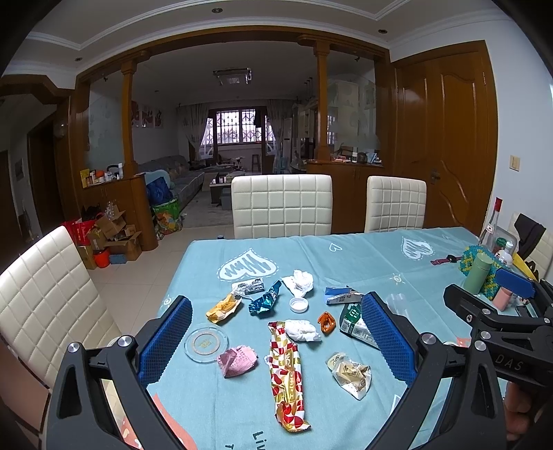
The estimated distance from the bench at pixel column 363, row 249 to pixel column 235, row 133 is 5.4 m.
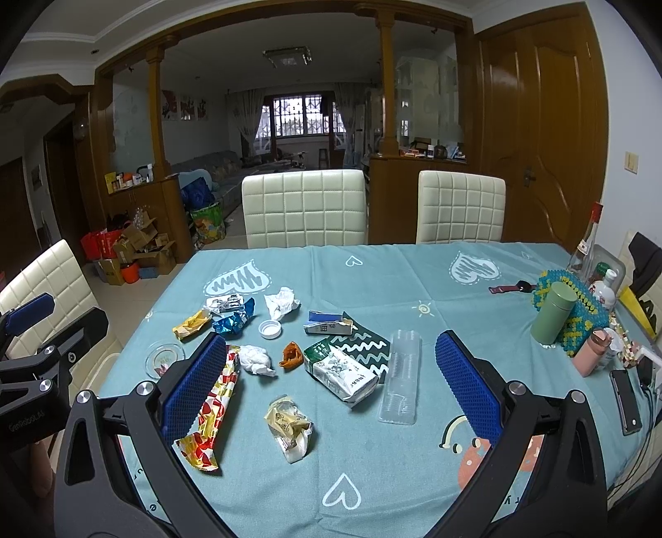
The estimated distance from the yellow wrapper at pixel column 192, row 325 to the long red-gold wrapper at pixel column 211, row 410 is 0.2 m.
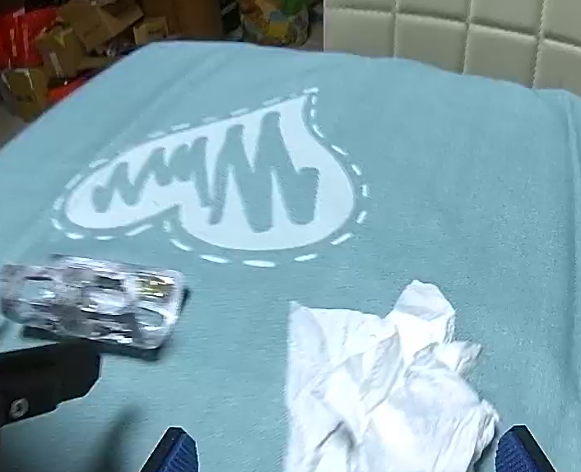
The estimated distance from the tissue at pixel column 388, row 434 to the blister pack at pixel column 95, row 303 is 0.1 m.
